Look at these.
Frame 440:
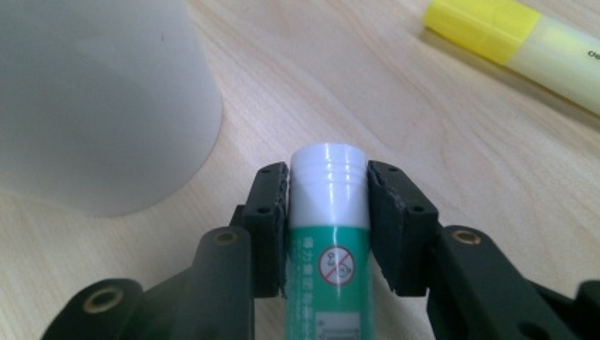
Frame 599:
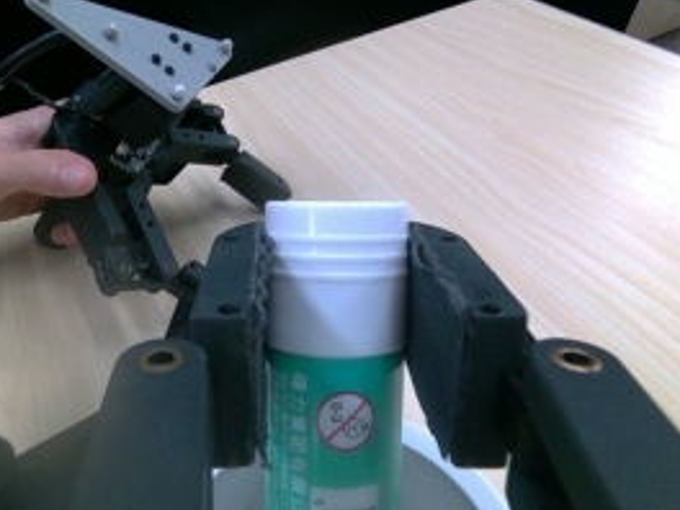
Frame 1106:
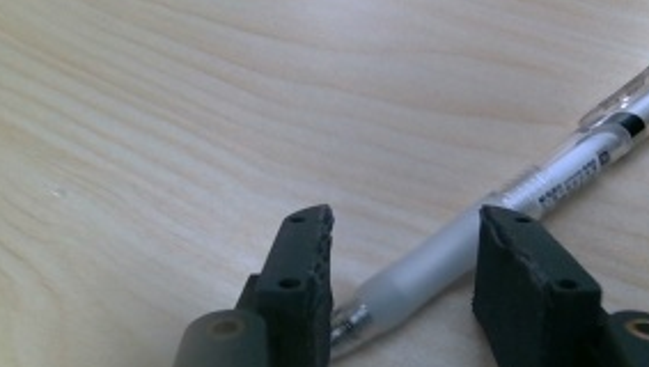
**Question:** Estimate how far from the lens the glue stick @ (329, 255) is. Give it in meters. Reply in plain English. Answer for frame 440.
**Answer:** Roughly 0.077 m.

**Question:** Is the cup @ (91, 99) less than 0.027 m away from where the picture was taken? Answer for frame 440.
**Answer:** No.

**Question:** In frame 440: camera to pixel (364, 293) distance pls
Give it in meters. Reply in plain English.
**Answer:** 0.075 m.

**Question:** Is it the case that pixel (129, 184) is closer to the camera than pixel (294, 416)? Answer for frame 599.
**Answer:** No.

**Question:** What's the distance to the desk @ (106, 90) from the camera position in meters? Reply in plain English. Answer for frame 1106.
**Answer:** I'd estimate 0.162 m.

